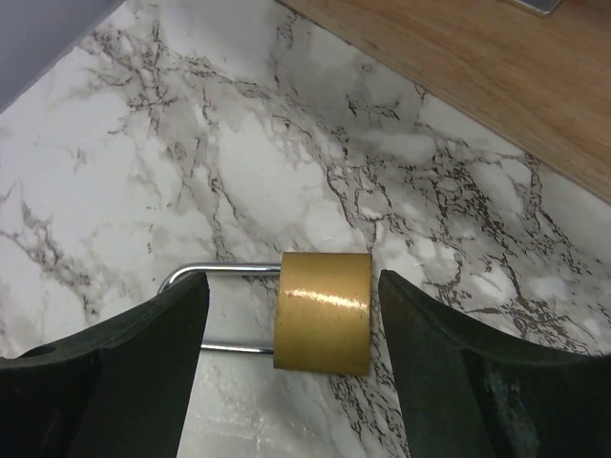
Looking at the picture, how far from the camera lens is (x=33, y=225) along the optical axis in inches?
9.50

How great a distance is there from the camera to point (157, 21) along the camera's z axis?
0.906ft

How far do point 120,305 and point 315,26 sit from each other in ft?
0.702

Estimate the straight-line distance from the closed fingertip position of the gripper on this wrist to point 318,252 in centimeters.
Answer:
4.2

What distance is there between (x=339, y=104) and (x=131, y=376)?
0.189 meters

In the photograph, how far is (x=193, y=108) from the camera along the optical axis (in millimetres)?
246

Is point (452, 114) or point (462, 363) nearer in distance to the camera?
point (462, 363)

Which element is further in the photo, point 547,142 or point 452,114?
point 452,114

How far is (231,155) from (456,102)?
13.4 centimetres

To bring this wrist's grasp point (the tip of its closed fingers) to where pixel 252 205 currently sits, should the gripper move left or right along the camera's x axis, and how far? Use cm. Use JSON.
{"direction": "left", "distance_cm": 2.6}

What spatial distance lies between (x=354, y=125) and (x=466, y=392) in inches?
6.98

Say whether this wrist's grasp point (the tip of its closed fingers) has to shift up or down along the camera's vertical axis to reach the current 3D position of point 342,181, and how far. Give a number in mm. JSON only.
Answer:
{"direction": "up", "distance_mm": 47}

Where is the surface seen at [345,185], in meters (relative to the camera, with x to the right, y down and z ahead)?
(0.021, -0.025, 0.210)

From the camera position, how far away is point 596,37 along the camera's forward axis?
0.195 meters

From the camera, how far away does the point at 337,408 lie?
0.177 m

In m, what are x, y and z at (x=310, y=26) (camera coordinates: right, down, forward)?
(0.002, -0.136, 0.248)

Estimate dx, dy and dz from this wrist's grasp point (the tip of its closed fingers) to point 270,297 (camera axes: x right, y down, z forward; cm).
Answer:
(-1.4, 1.5, 5.0)

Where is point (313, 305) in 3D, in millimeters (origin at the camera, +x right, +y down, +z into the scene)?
(3, 35, 176)

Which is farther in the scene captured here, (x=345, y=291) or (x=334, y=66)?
(x=334, y=66)

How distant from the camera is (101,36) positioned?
282 millimetres

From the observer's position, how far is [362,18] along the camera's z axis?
0.747ft

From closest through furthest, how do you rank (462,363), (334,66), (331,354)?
(462,363)
(331,354)
(334,66)

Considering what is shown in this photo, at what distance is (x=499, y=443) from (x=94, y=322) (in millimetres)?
216

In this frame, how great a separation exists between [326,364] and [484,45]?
0.190 m

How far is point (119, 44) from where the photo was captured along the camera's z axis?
0.276 meters

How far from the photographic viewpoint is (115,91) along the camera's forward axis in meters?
0.263

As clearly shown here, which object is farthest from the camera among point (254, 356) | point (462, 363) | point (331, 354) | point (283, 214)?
point (283, 214)
